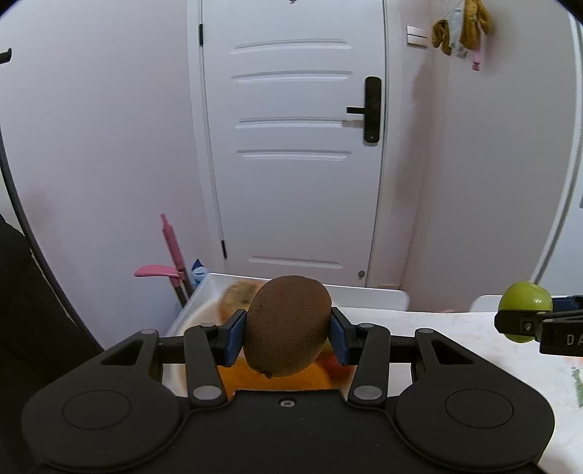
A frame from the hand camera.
**At which pixel can you see the white panelled door, and how far away, in mm? Return JSON.**
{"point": [291, 145], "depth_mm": 1100}

